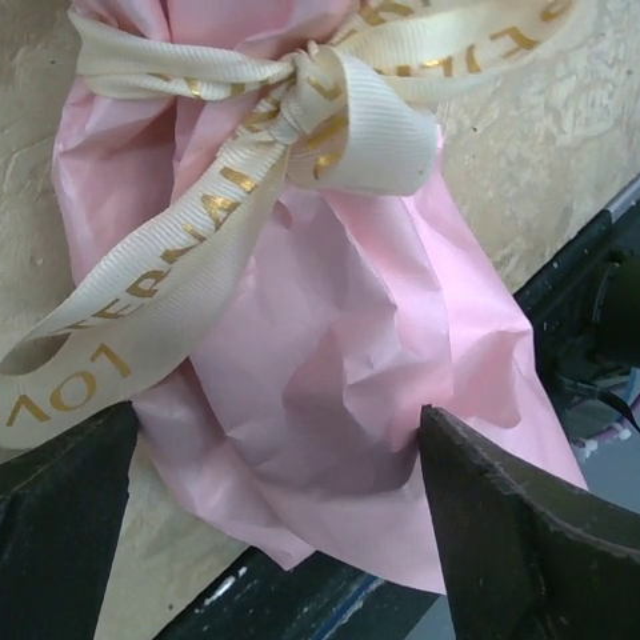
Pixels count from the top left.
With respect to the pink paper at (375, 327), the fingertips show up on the left side of the frame.
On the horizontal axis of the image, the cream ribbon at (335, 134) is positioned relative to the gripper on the right.
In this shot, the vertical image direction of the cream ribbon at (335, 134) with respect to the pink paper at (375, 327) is up.
